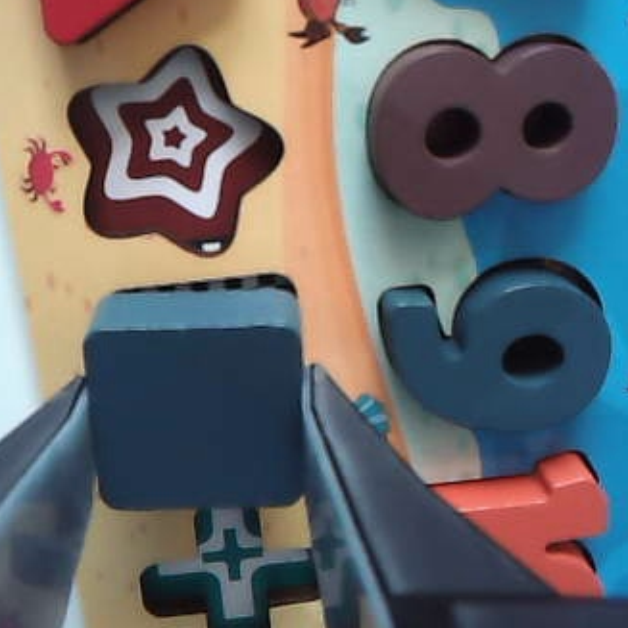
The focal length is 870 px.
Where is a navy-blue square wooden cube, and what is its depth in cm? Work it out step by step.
Location: (193, 371)
Opposite edges: (191, 290), (198, 507)
Apparent size = sqrt((198 - 191)^2 + (507 - 290)^2) = 217 px
Actual size: about 2.9 cm
Depth = focal length * actual size / apparent size = 870 * 2.9 / 217 = 11.6 cm
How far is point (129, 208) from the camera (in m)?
0.151
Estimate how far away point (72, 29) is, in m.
0.132
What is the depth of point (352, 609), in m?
0.072
